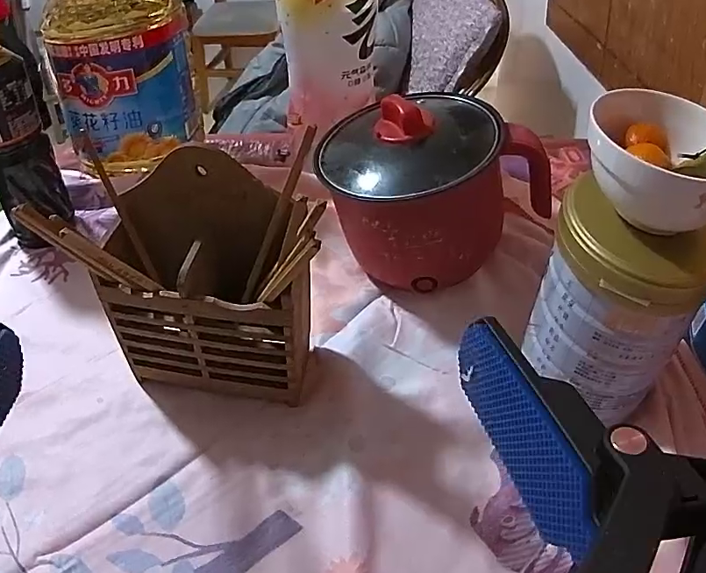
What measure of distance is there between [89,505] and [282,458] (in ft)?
0.495

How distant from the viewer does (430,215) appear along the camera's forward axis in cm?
42.2

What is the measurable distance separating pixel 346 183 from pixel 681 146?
0.268 metres

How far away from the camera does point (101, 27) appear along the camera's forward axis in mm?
454

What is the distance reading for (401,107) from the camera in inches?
17.04

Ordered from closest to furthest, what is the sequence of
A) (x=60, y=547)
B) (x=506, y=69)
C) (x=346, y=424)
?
1. (x=60, y=547)
2. (x=346, y=424)
3. (x=506, y=69)

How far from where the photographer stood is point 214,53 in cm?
220.3

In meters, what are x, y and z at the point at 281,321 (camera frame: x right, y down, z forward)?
(-0.046, 0.024, 0.356)

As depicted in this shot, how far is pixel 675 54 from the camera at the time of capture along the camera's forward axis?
2.039ft

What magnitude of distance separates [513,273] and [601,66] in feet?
2.013

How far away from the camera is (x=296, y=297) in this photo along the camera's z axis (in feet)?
1.181

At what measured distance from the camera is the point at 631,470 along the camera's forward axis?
0.076 metres

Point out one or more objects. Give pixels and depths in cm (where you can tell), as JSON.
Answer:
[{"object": "white bowl", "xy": [670, 159]}, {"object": "red electric pot", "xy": [420, 190], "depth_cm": 41.1}, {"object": "wooden utensil holder", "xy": [214, 314], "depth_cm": 35.6}, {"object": "gold-lidded tin", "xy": [613, 304], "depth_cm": 31.6}]

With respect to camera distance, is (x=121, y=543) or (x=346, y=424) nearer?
(x=121, y=543)

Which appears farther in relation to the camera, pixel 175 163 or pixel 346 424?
pixel 346 424

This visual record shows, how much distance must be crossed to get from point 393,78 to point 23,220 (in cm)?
91.1

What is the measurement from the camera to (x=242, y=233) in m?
0.375

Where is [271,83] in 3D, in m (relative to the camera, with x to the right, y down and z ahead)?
(-0.174, -0.446, 1.120)
